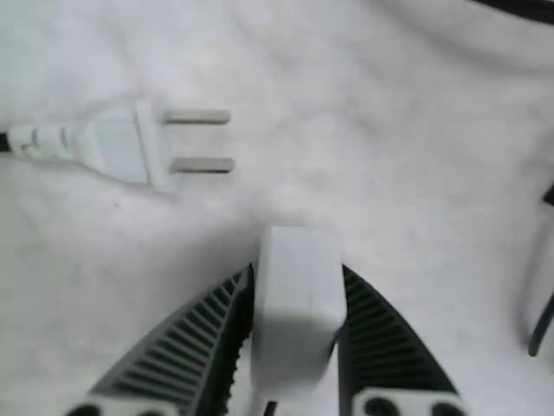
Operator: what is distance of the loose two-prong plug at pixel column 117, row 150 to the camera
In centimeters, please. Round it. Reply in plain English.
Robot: From the lens, the loose two-prong plug at pixel column 117, row 150 is about 9 centimeters away.
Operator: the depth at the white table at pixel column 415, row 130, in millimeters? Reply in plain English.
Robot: The white table at pixel column 415, row 130 sits 106 millimeters from the camera.
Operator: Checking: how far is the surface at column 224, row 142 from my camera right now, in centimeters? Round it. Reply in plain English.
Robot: The surface at column 224, row 142 appears at a camera distance of 11 centimeters.
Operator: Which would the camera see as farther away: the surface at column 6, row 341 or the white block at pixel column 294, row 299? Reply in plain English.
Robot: Ranking the surface at column 6, row 341 and the white block at pixel column 294, row 299 by depth, the farther comes out as the surface at column 6, row 341.
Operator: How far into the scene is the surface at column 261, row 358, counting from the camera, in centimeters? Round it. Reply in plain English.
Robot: The distance between the lens and the surface at column 261, row 358 is 11 centimeters.
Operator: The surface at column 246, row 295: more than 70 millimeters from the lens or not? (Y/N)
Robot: Y
